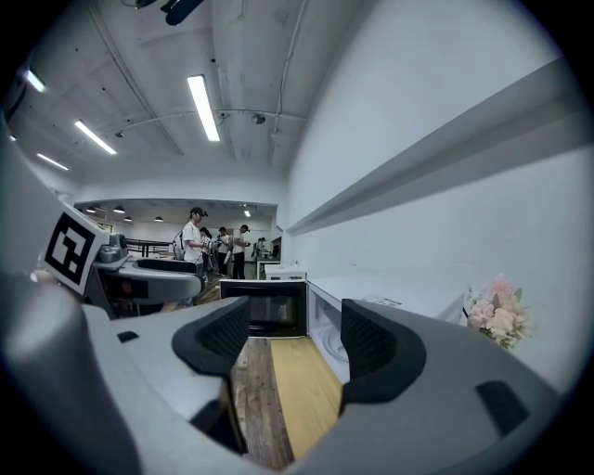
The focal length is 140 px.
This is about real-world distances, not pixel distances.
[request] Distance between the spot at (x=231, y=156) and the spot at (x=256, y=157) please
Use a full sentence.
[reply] The spot at (x=231, y=156) and the spot at (x=256, y=157) sit about 0.66 m from each other.
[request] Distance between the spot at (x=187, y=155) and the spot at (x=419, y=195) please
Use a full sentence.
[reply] The spot at (x=187, y=155) and the spot at (x=419, y=195) sit about 4.45 m from each other.
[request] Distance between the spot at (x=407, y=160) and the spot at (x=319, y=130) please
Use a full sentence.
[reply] The spot at (x=407, y=160) and the spot at (x=319, y=130) sit about 1.14 m from each other.
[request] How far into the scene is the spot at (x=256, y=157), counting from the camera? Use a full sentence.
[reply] From where the picture was taken, the spot at (x=256, y=157) is about 3.08 m away.
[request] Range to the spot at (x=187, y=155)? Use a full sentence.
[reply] From the viewpoint of this photo, the spot at (x=187, y=155) is 2.83 m away.
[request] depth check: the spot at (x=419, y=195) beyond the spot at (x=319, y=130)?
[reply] No
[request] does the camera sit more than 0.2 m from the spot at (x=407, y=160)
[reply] Yes
